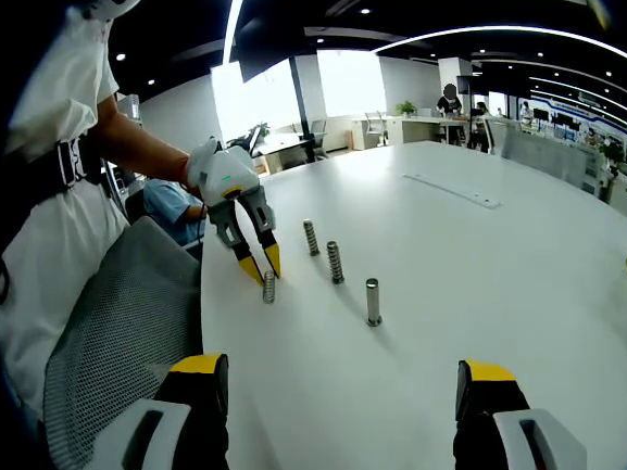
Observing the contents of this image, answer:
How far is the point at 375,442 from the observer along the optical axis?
0.121m

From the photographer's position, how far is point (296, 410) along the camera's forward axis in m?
0.160

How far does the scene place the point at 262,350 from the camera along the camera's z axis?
8.89 inches

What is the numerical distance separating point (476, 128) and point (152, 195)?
4691 mm

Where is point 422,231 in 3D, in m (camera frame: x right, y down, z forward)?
(0.183, -0.007, 0.360)

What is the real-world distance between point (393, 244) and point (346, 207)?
175 mm

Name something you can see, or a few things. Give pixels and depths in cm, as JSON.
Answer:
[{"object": "loose spring", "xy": [268, 287], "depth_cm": 30.7}]

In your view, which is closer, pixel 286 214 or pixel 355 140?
pixel 286 214

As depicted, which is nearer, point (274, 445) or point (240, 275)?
point (274, 445)

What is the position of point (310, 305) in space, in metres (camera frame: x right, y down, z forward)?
(-0.005, 0.086, 0.272)

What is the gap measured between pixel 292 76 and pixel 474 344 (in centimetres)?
124.8

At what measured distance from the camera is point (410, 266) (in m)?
0.294

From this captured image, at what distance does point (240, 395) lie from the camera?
0.586 feet

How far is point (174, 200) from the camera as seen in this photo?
960mm

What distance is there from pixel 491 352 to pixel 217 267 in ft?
1.383

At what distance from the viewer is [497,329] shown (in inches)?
6.81

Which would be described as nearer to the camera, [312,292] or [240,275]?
[312,292]

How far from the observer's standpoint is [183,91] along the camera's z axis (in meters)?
3.130
